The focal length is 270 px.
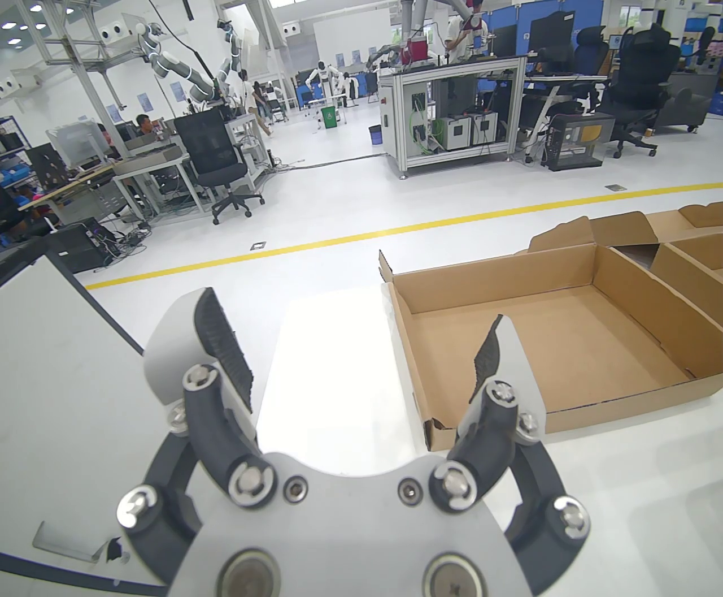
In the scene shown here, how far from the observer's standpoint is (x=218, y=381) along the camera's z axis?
80mm

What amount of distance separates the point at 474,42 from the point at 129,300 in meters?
4.04

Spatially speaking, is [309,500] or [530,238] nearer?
[309,500]

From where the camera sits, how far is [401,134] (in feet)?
8.88

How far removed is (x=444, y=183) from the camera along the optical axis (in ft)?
8.55

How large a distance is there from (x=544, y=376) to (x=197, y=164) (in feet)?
11.11

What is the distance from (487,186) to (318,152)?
9.797 ft

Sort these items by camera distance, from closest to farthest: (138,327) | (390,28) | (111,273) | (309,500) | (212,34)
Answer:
(309,500)
(138,327)
(111,273)
(212,34)
(390,28)

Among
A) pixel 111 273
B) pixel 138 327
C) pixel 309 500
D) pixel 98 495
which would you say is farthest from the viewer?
pixel 111 273

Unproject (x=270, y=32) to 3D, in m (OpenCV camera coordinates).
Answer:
(-1.728, -5.715, 5.348)

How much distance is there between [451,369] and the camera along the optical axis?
0.34 metres

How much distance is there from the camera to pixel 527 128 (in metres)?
2.66

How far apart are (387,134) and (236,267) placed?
226.9 centimetres

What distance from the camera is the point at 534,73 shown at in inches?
97.45

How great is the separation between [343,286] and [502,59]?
2725 millimetres

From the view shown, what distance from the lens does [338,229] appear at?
2256 mm

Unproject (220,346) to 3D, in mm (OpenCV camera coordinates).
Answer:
(-46, 16, 94)

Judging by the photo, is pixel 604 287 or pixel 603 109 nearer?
pixel 604 287

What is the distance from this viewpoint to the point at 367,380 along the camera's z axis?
1.154ft

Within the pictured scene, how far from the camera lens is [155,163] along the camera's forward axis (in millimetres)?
2992

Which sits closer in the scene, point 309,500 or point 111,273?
point 309,500

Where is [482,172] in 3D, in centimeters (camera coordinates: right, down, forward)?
(130.8, -131.3, 266.8)

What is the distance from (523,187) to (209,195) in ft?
10.85
